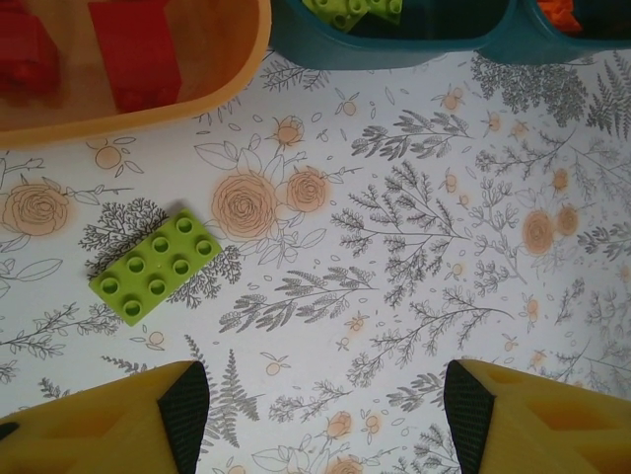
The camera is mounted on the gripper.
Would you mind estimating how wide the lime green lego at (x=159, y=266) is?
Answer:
about 3.1 cm
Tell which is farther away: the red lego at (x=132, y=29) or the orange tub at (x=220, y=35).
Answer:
the orange tub
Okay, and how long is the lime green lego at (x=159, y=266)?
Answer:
about 6.2 cm
